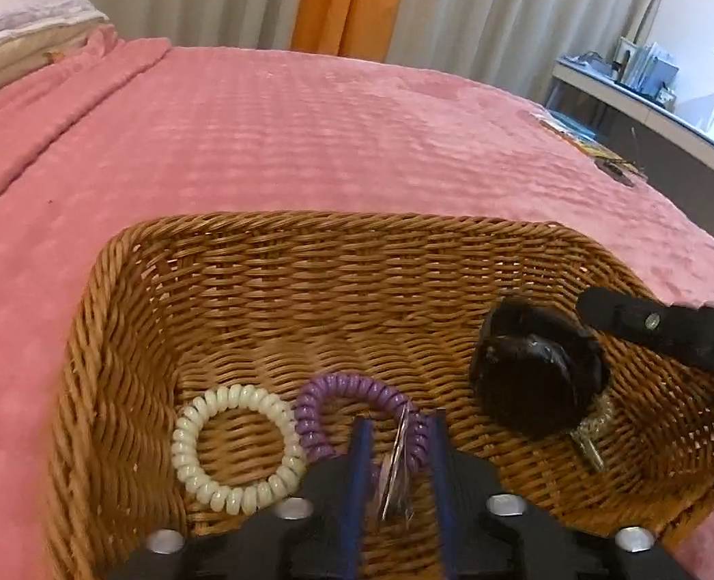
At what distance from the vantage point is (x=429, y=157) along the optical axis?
47.4cm

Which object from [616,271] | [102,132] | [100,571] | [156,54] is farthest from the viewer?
[156,54]

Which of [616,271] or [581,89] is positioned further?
[581,89]

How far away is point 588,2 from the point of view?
1.525m

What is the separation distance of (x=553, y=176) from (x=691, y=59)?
6.236 feet

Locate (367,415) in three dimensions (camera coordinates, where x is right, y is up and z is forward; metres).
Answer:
(0.004, -0.050, 0.165)

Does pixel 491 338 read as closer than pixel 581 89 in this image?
Yes

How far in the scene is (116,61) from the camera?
70.7cm

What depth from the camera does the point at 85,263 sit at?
0.231 metres

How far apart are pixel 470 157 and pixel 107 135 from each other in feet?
1.471

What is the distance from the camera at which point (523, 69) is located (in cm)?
175.3

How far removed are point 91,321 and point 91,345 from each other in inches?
0.48

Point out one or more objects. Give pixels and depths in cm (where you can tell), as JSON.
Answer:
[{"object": "purple coil tie", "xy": [334, 391]}, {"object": "black watch", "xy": [536, 370], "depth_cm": 15.5}, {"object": "white coil tie", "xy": [239, 452]}, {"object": "thin silver hair clip", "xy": [394, 476]}, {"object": "brown wicker basket", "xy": [143, 309], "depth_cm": 16.2}, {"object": "pink bedspread", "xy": [280, 132], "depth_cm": 45.9}]

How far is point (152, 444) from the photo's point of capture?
0.425 feet

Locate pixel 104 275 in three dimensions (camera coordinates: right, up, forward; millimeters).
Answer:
(-98, 7, 141)

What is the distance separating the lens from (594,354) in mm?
168

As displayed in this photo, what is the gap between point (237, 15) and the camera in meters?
1.398

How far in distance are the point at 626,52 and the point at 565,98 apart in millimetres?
471
